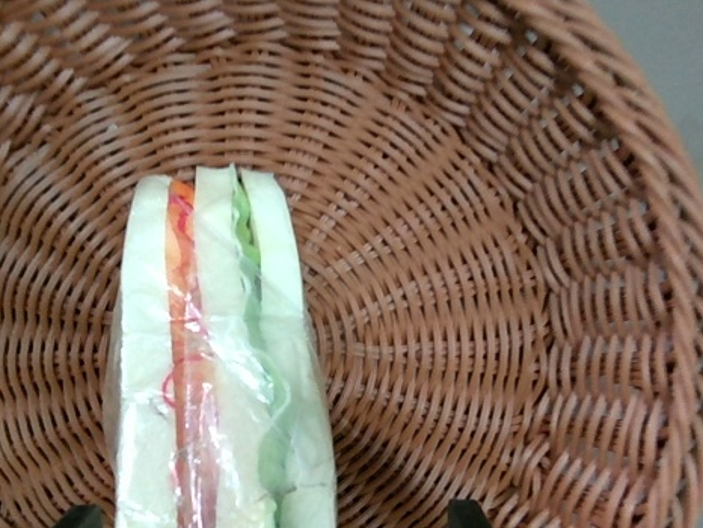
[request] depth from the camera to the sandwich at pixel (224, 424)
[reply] roughly 0.131 m
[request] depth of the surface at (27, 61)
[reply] roughly 0.189 m
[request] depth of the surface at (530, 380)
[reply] roughly 0.218 m
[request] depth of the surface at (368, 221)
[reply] roughly 0.215 m
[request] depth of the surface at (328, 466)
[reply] roughly 0.140 m
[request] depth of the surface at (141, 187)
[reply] roughly 0.182 m
